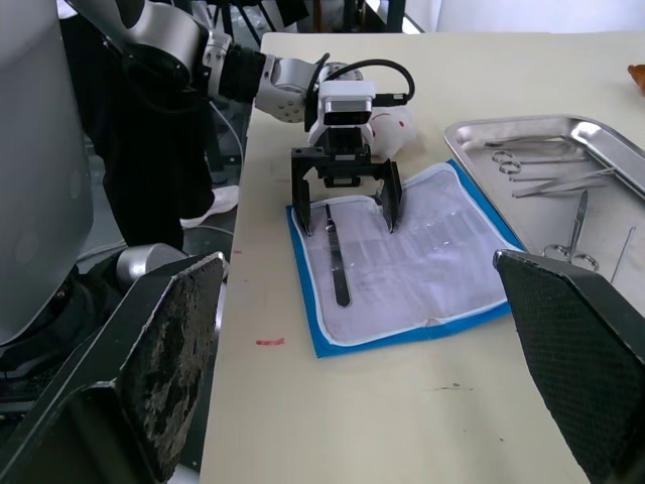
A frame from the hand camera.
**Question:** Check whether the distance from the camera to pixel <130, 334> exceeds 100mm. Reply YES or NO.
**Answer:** NO

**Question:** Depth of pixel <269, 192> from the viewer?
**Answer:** 413mm

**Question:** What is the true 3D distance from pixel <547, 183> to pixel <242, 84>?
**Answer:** 343mm

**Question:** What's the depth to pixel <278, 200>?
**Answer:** 405mm

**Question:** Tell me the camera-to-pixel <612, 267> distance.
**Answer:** 335mm

